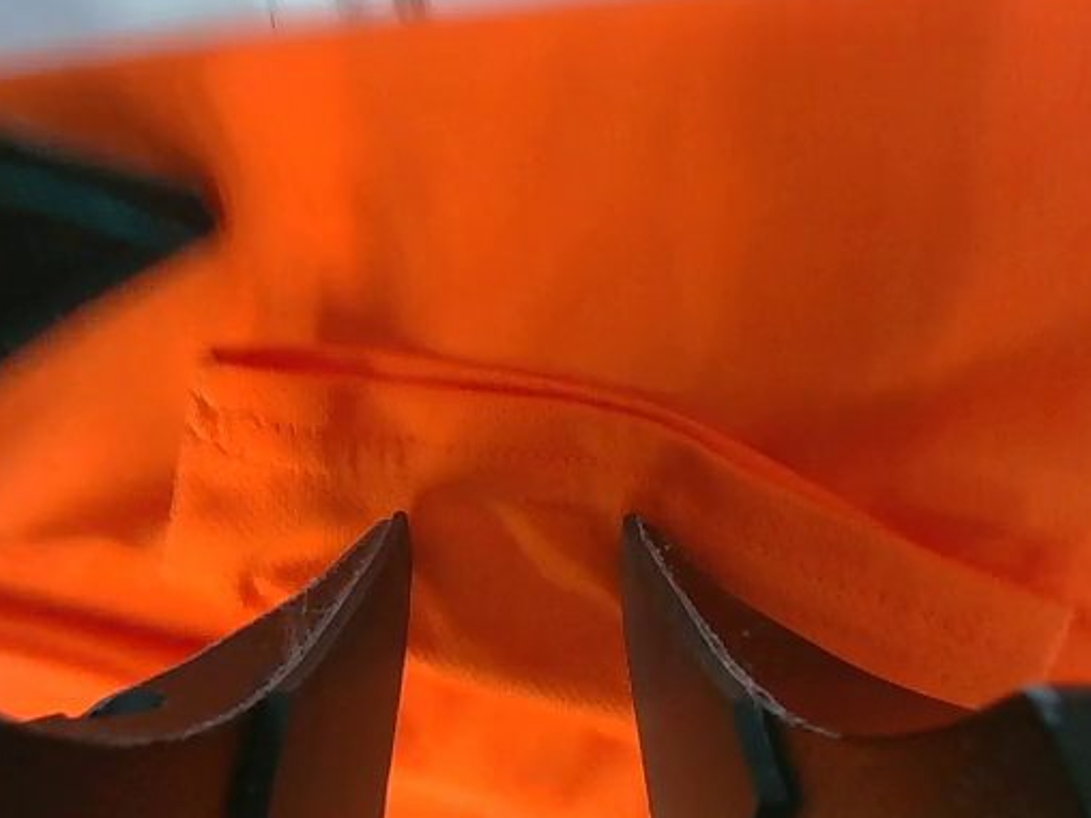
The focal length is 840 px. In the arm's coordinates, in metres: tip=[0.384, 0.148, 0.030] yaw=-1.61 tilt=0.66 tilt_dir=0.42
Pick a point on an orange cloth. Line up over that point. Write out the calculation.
Orange cloth: pixel (821, 273)
Where the gripper would land: (520, 534)
Error right in the picture ≈ 0.047 m
Error up in the picture ≈ 0.048 m
Picture right, in the arm's axes = (cos(yaw), sin(yaw)) = (cos(-1.61), sin(-1.61)) = (-0.039, -0.999)
Picture up, in the arm's axes = (-sin(yaw), cos(yaw)) = (0.999, -0.039)
Move = error right × picture right + error up × picture up = 0.047 × (-0.039, -0.999) + 0.048 × (0.999, -0.039) = (0.046, -0.049) m
Goal = tip + move = (0.384, 0.148) + (0.046, -0.049) = (0.430, 0.099) m
Length of the move = √(0.046² + (-0.049)²) = 0.067 m
Lined up before the move (within 0.02 m)? 0.067 ≥ 0.02, so no
